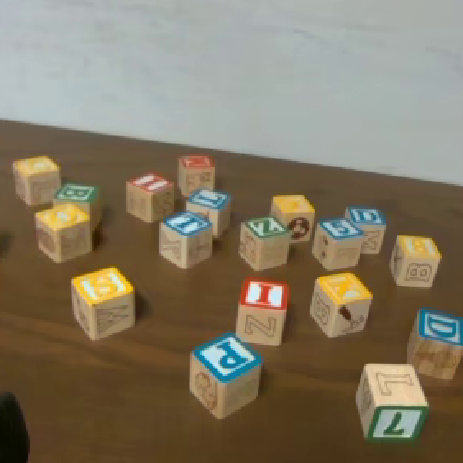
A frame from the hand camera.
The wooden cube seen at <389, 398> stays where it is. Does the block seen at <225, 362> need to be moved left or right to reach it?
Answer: Right
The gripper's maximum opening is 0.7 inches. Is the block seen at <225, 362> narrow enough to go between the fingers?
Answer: No
